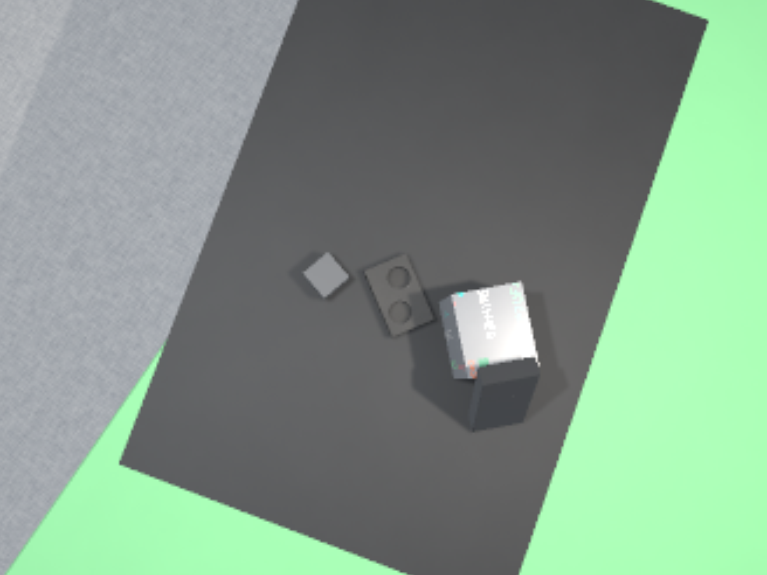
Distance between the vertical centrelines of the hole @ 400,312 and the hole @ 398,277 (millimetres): 34
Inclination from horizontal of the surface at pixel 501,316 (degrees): 0
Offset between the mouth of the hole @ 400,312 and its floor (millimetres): 11
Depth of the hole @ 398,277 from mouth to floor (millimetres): 11
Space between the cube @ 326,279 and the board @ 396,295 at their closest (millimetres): 16
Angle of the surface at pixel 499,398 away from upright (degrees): 20
